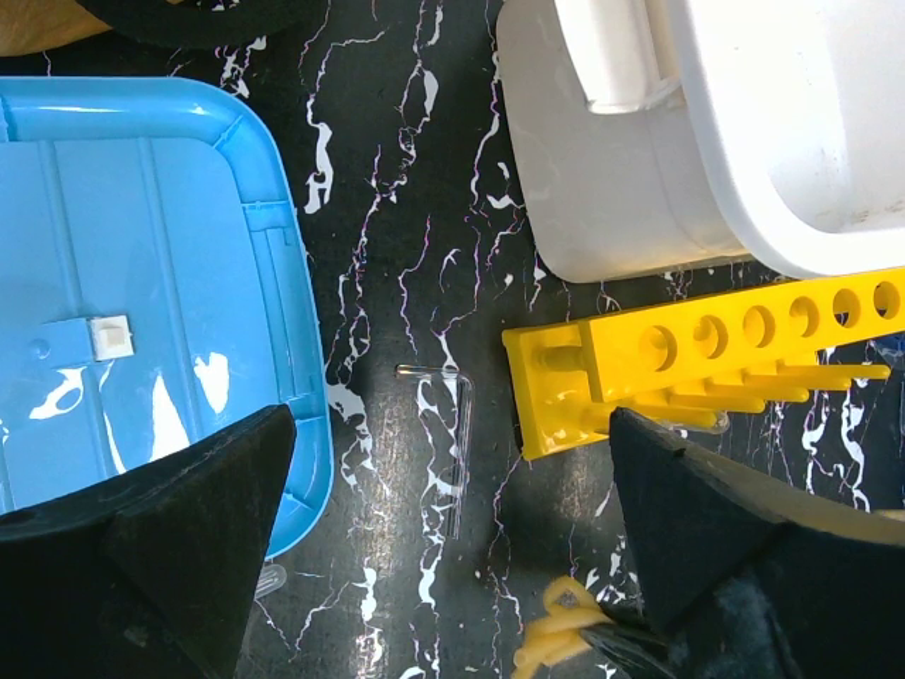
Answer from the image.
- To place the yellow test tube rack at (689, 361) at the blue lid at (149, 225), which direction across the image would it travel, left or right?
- left
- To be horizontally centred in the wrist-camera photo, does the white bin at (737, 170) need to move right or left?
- left
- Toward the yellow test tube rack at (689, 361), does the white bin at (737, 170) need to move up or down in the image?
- down
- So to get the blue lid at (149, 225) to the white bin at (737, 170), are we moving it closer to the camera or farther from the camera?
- closer
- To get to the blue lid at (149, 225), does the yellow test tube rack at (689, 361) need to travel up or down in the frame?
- up
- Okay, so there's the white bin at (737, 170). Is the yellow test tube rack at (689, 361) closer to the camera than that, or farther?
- farther
